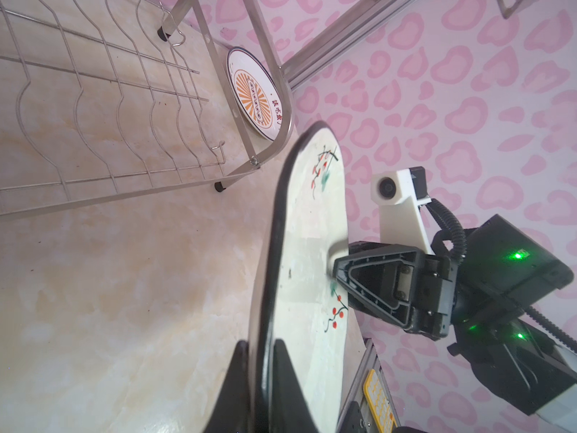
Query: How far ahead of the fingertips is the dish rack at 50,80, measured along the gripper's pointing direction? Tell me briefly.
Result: The approach-axis offset between the TCP and the dish rack at 50,80 is 199 millimeters.
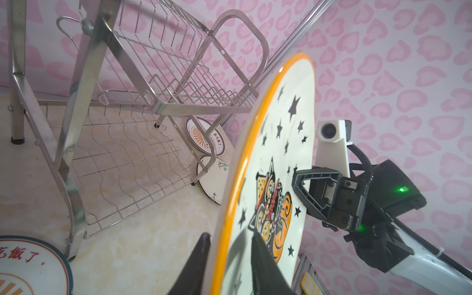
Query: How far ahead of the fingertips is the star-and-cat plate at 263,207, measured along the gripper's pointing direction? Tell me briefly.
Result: The approach-axis offset between the TCP and the star-and-cat plate at 263,207 is 28 millimeters.
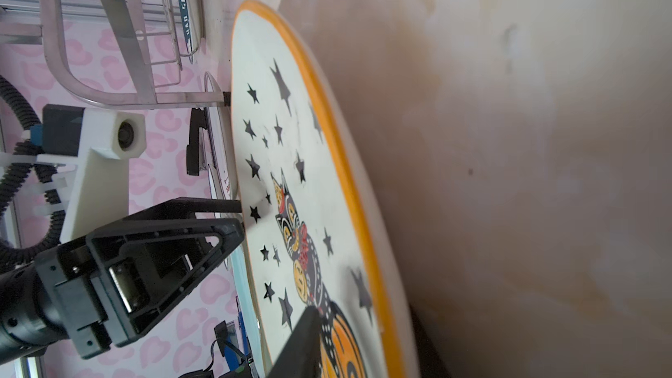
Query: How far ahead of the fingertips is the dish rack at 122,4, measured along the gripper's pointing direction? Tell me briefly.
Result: The approach-axis offset between the TCP and the dish rack at 122,4 is 131 millimeters.
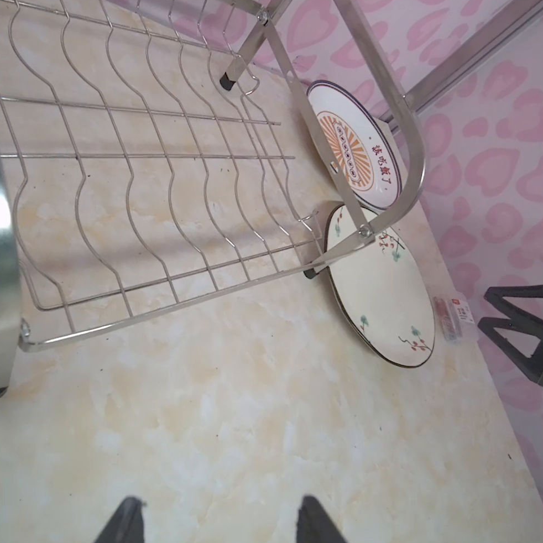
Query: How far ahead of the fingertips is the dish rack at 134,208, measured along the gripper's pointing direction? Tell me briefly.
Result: The approach-axis offset between the TCP and the dish rack at 134,208 is 245 millimeters.
